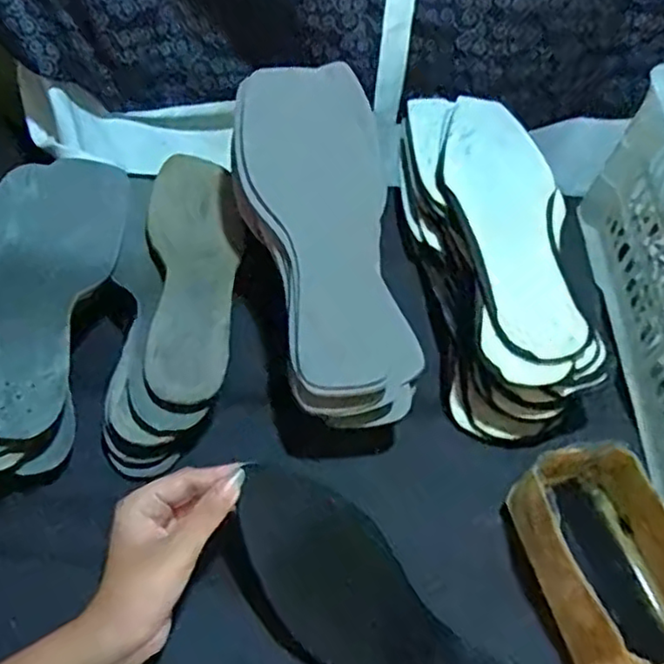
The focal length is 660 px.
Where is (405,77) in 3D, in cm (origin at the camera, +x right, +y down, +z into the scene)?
(7.3, -26.8, 71.7)

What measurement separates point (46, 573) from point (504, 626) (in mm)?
305

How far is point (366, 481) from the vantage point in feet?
1.596

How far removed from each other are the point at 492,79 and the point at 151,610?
61.1cm

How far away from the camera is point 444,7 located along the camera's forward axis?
667mm

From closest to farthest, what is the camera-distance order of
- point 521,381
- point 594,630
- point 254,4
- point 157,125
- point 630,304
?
point 594,630 < point 521,381 < point 630,304 < point 254,4 < point 157,125

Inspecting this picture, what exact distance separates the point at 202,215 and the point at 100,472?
0.729 ft

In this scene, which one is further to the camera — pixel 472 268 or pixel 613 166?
pixel 613 166

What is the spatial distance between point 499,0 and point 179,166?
34.5cm

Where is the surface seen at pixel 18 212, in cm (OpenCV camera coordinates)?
(-24.0, -9.1, 47.7)

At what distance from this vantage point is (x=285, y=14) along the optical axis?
0.657 meters

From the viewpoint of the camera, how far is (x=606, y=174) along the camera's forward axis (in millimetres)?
603

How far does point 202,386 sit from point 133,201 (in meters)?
0.184

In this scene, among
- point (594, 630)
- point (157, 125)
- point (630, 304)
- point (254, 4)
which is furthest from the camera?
point (157, 125)

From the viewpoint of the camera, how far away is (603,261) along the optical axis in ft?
1.986

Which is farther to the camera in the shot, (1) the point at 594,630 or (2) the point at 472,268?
(2) the point at 472,268

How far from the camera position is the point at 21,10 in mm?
583

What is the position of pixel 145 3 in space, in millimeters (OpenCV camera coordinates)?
(-194, -341, 662)

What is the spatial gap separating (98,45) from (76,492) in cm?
46.3

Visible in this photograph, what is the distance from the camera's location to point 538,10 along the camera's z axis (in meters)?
0.665

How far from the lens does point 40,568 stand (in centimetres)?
44.4

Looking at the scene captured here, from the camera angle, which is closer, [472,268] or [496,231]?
[472,268]

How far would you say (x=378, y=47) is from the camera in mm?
689
